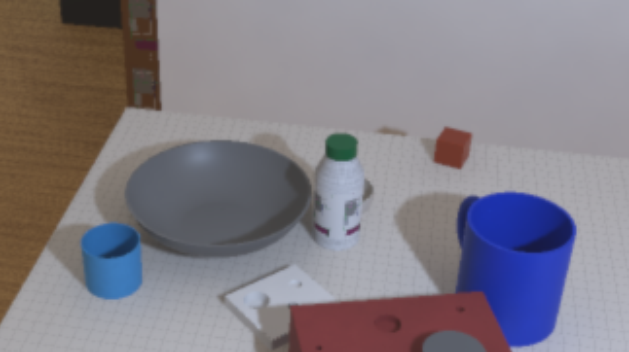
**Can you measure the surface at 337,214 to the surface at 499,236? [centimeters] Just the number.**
14.9

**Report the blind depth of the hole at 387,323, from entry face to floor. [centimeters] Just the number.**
0.7

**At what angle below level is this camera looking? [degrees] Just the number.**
34

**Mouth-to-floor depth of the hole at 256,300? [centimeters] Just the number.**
1.0

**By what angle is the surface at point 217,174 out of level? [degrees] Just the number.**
41

